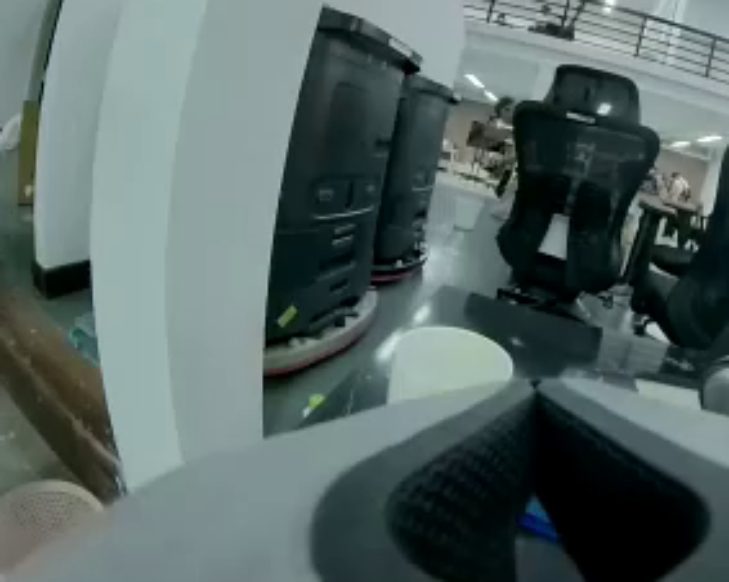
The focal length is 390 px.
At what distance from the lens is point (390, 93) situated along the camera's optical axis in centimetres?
117.5

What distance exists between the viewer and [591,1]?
13.883ft

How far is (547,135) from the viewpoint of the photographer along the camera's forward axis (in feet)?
3.600

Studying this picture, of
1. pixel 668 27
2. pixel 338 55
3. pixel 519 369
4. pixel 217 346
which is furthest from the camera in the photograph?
pixel 668 27

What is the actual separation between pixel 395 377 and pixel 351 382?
11.5 cm

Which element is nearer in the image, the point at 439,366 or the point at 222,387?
the point at 439,366

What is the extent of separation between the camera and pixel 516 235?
133.1 cm

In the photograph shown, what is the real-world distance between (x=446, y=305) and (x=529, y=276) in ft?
3.049

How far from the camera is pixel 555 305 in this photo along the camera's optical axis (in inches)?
54.63

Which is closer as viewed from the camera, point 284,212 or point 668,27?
point 284,212

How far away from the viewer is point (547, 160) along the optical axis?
1.145 metres

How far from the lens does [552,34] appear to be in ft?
15.125

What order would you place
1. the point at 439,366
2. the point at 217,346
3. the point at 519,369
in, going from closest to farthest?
the point at 439,366 → the point at 519,369 → the point at 217,346

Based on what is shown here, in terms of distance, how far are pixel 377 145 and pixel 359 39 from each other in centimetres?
36.3

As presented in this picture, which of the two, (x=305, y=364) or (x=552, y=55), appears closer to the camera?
(x=305, y=364)

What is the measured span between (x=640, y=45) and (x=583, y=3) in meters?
1.189

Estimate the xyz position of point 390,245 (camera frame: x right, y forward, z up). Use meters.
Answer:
(0.114, 1.862, 0.207)

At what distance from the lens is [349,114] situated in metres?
1.050

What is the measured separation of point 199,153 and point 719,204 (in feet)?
3.613

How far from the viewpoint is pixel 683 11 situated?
3.526 meters

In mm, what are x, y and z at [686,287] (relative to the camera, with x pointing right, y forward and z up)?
(841, 811, -32)

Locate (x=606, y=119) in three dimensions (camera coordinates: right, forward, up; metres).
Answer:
(0.698, 0.927, 0.510)

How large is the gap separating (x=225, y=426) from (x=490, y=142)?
566.1 cm
